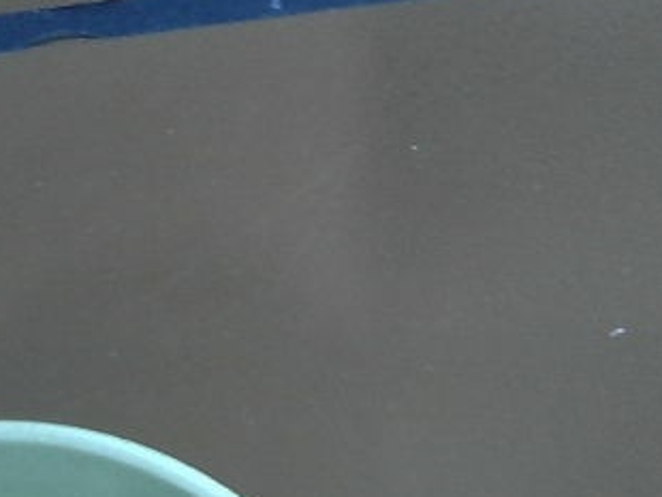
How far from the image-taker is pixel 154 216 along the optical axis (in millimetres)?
235

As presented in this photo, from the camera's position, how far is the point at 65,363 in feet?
0.777

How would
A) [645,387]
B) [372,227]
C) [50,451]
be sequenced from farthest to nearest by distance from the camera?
[372,227], [645,387], [50,451]

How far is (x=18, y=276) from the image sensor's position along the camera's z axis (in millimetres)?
244

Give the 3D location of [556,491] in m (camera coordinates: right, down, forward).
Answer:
(0.046, 0.050, 0.199)

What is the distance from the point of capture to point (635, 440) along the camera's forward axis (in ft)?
0.646

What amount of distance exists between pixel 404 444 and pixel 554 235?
2.16 inches

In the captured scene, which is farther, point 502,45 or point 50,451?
point 502,45

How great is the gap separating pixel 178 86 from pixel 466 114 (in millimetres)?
69

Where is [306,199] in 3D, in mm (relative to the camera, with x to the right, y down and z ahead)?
(-6, -11, 225)

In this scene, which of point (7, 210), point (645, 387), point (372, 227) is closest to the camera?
point (645, 387)

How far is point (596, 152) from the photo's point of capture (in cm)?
20.8

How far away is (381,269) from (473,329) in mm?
24

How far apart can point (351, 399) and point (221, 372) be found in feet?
0.104

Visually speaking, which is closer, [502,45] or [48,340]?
[502,45]

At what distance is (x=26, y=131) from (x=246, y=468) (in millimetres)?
100

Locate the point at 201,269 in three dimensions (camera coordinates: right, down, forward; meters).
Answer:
(-0.030, 0.005, 0.230)

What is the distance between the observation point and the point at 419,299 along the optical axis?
0.702 feet

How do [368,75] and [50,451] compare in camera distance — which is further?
[368,75]

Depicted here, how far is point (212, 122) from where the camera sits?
0.768ft

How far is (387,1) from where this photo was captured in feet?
0.740

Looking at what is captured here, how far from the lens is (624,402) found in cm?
19.9

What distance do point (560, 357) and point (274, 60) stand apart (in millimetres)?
94
